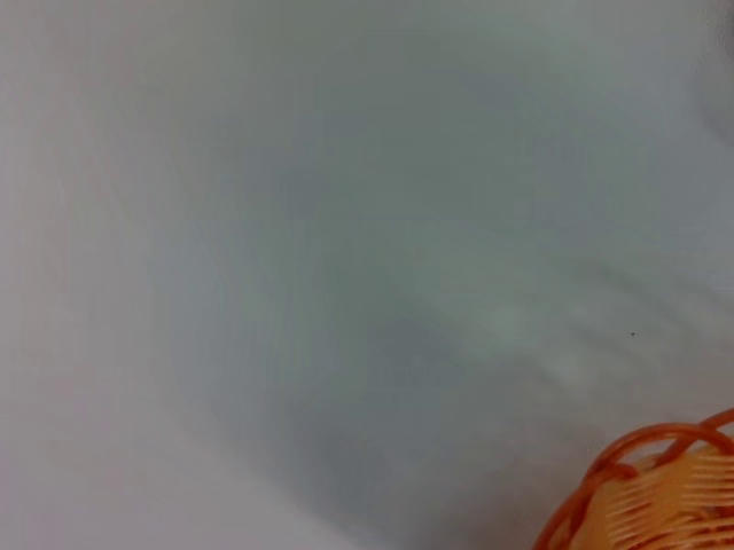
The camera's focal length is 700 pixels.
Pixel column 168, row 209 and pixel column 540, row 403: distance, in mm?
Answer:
Approximately 136 millimeters.
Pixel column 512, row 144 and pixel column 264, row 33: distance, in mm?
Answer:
Approximately 97 millimeters.
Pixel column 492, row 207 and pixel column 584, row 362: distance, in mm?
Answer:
Approximately 59 millimeters.
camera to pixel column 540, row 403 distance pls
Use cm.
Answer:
The camera is 21.9 centimeters from pixel column 540, row 403.
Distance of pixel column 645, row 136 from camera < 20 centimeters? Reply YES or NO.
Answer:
NO
